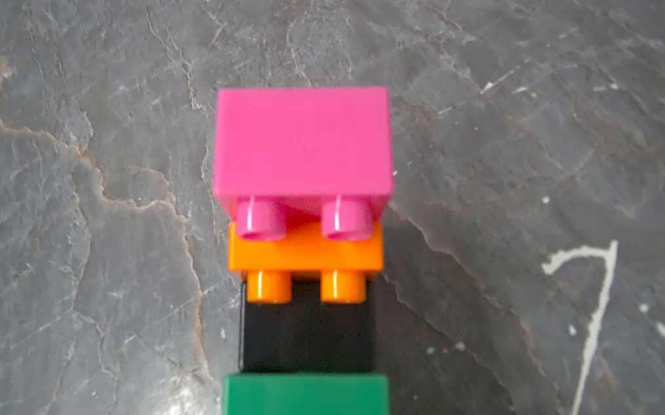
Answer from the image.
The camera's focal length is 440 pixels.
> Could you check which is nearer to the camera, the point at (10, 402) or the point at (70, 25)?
the point at (10, 402)
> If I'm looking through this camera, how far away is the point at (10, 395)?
17.2 centimetres
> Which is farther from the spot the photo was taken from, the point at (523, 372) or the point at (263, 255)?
the point at (523, 372)
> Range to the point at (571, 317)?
14.5 centimetres
